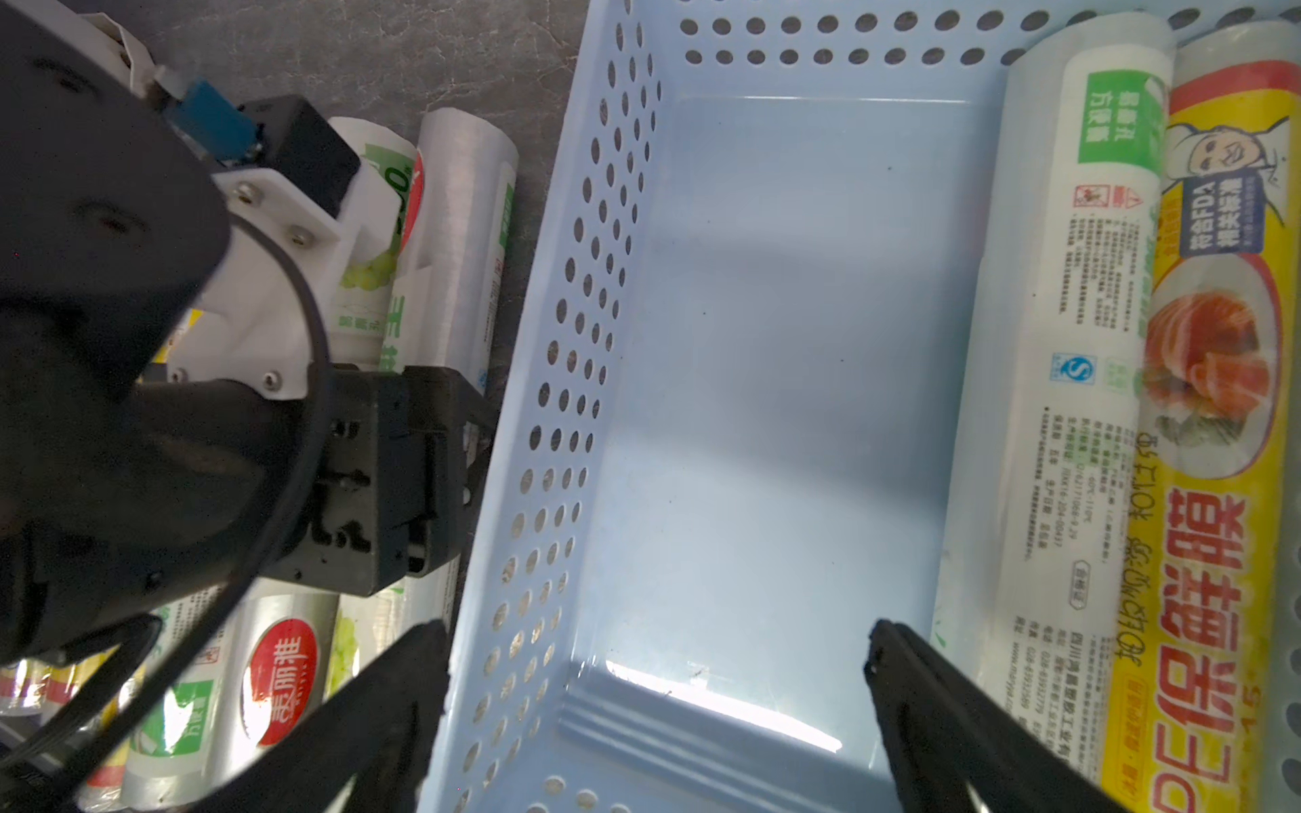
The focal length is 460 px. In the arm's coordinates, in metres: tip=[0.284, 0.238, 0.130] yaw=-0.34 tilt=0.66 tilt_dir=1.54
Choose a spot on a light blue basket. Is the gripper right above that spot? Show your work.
Light blue basket: at (711, 520)
Spot straight below the gripper: (713, 559)
Gap right in the picture ≈ 0.000 m
Gap up in the picture ≈ 0.016 m
Picture right, in the arm's axes = (cos(yaw), sin(yaw)) = (cos(-0.34), sin(-0.34)) = (0.943, -0.333)
Picture up, in the arm's axes = (-sin(yaw), cos(yaw)) = (0.333, 0.943)
Move = gap right * picture right + gap up * picture up = 0.000 * (0.943, -0.333) + 0.016 * (0.333, 0.943) = (0.005, 0.015) m
New position = tip + move = (0.284, 0.238) + (0.005, 0.015) = (0.289, 0.253) m
Length of the move = sqrt(0.005^2 + 0.015^2) = 0.016 m
Lined up (within 0.02 m)? 0.016 < 0.02, so yes
